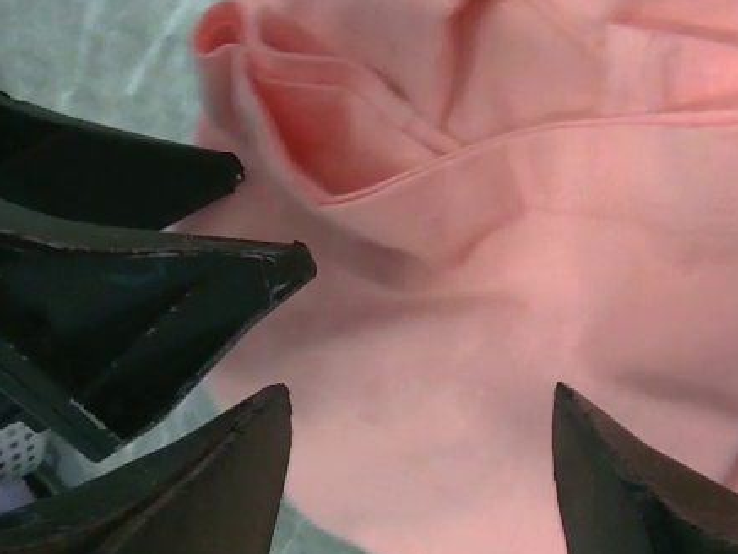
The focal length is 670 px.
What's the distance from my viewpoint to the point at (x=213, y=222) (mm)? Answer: 283
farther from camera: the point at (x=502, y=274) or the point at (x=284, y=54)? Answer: point at (x=284, y=54)
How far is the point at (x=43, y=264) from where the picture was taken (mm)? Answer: 173
